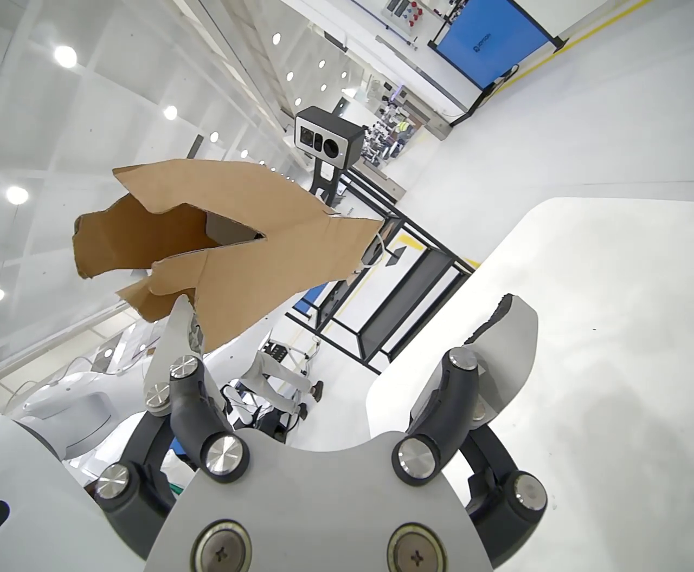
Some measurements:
estimated depth of point (145, 60) = 3.00 m
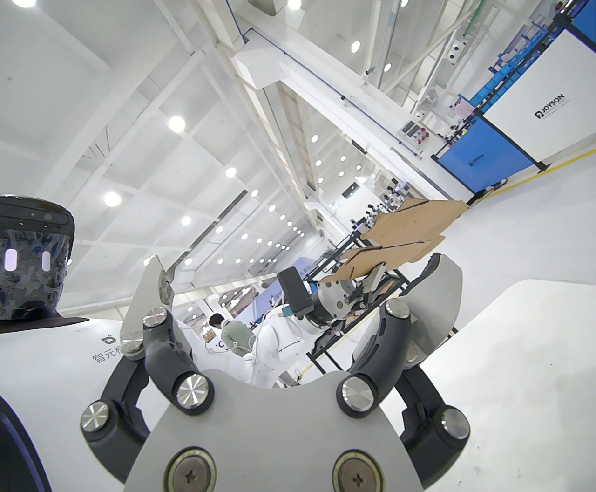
estimated depth of point (310, 69) = 3.60 m
